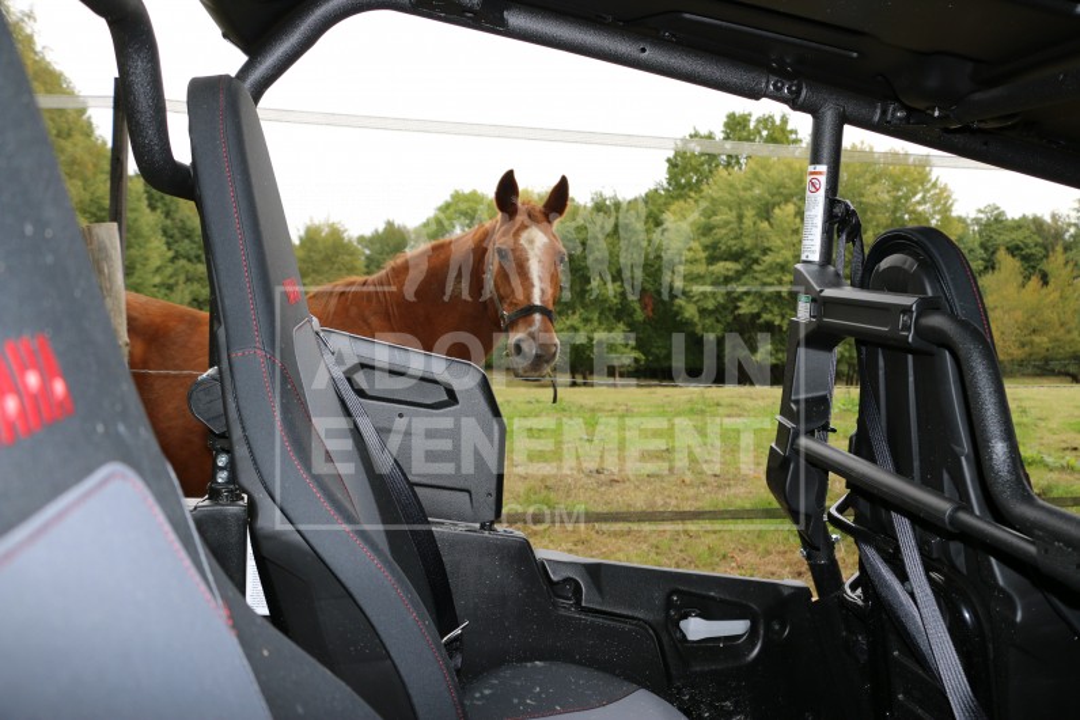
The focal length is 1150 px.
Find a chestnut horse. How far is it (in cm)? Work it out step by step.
Pixel: (381, 309)
Edge pixels: (140, 390), (564, 256)
Size in the image = sqrt((564 - 140)**2 + (390 - 256)**2) = 445 px
True size ~ 154.2 cm
Depth = focal length * true size / size in the image = 1150 * 154.2 / 445 = 398.5 cm
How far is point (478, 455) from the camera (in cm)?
261.1
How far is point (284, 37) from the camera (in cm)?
247.7
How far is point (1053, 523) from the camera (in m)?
1.988
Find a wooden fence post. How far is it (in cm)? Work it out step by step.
Pixel: (109, 275)
Edge pixels: (98, 223), (127, 360)
Size in the image = sqrt((127 - 98)**2 + (360 - 223)**2) = 140 px
True size ~ 42.6 cm
Depth = focal length * true size / size in the image = 1150 * 42.6 / 140 = 349.9 cm
